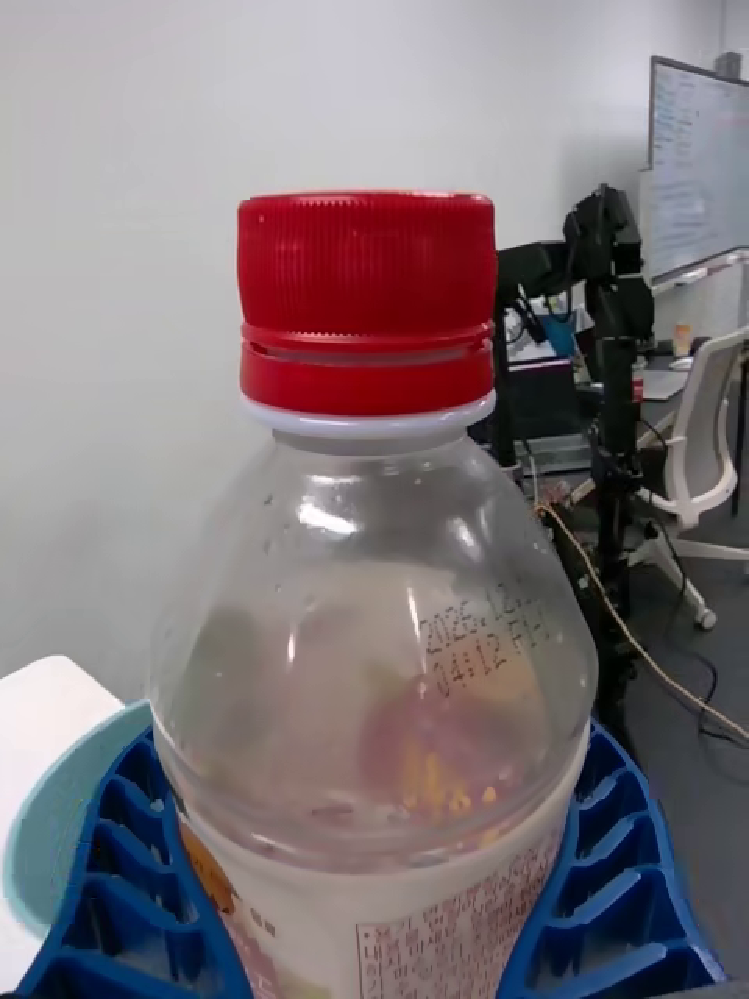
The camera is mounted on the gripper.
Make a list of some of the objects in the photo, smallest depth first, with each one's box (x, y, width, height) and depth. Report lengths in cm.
light teal bowl: [2, 701, 149, 236], 31.7 cm
white office chair: [629, 326, 120, 305], 199.0 cm
whiteboard: [648, 56, 101, 225], 294.8 cm

